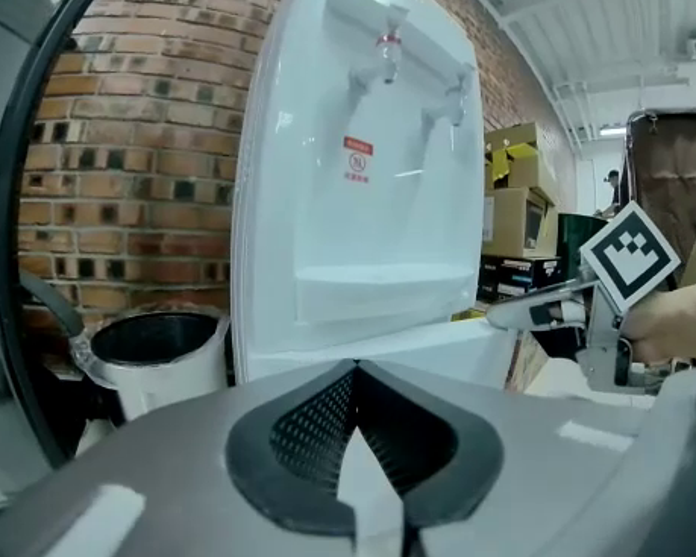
- At what distance from the camera does the surface at (479, 304) appear? Give it in centimetres. Number only.
= 68.1
- At what distance from the camera does the surface at (482, 258) appear? Give it in centimetres. Number only.
= 72.8
- At what distance from the camera does the surface at (257, 275) appear? Give it in centimetres. Number only.
= 14.8
- At what distance from the camera does the surface at (285, 41) appear? Give it in centimetres. Number only.
= 11.6
- At what distance from the camera does the surface at (495, 166) appear? Give it in centimetres. Number only.
= 64.0
- At what distance from the camera does the surface at (166, 398) appear? Give it in centimetres. Number only.
= 27.4
- How far is the surface at (478, 178) from where the picture was taken? Give it in centimetres. Number only.
= 27.2
